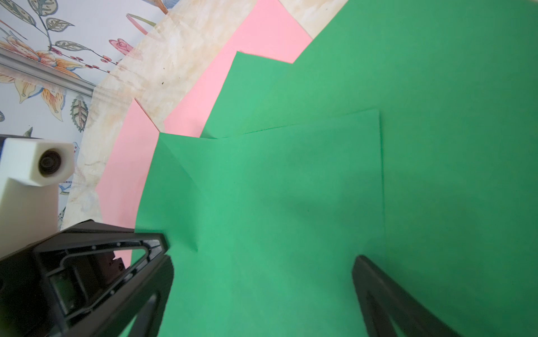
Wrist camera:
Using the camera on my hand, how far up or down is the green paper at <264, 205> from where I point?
0.4 centimeters up
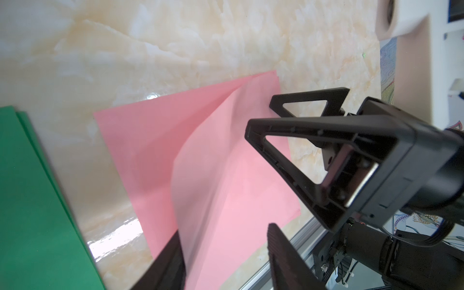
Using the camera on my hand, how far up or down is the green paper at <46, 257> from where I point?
2.2 centimeters down
